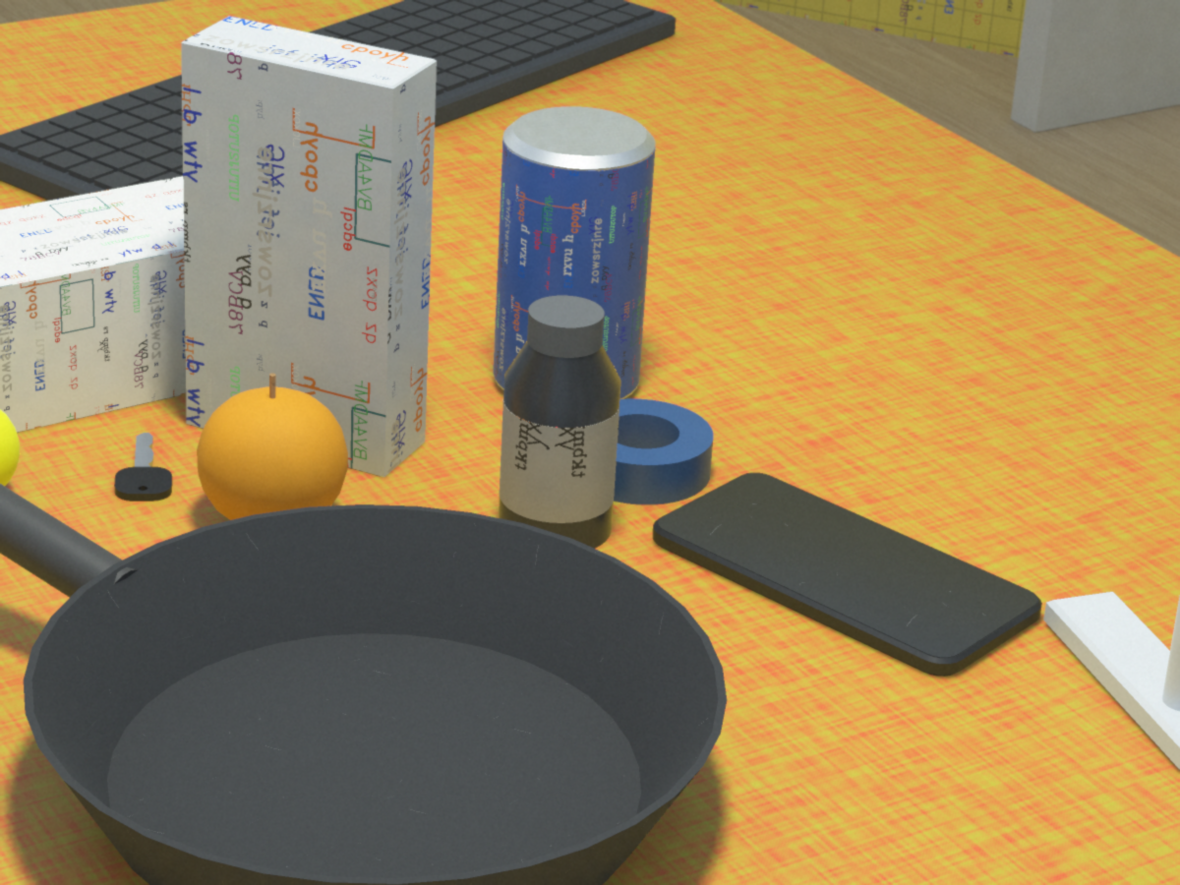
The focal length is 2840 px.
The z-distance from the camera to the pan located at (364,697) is 1.04 meters.
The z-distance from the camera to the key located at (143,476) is 1.18 meters.
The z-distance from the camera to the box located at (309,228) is 1.16 meters.
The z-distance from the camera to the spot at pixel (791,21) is 4.10 meters.
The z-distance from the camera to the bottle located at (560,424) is 1.12 meters.
